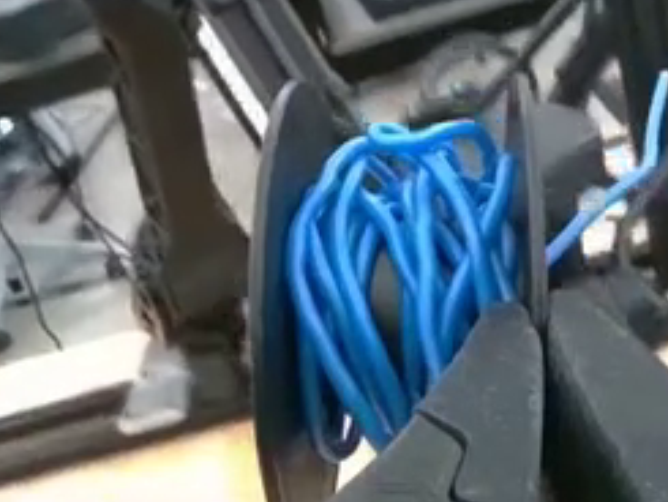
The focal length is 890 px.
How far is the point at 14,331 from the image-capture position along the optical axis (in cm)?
272.0

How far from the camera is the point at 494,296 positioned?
0.120 meters

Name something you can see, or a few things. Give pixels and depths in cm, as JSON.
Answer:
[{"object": "small coil", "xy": [393, 257], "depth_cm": 12.7}]

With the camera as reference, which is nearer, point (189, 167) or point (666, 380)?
point (666, 380)

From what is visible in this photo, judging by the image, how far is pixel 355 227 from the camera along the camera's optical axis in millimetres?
132

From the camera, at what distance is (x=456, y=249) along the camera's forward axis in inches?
4.96

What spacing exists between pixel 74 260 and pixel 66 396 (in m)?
2.235

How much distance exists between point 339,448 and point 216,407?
22.87 inches

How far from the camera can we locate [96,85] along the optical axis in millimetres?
969

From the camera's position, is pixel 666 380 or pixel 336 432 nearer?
pixel 666 380

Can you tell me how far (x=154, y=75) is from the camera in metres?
0.515

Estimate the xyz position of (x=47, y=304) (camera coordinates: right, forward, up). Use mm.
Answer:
(-844, 2815, -153)

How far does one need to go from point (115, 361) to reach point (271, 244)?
0.735m

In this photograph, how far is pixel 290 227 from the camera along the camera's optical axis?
0.133 metres

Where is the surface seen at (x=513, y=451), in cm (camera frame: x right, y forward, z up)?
(1.4, 6.6, -1.5)

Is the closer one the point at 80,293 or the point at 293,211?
the point at 293,211

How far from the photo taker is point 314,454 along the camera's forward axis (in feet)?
0.430
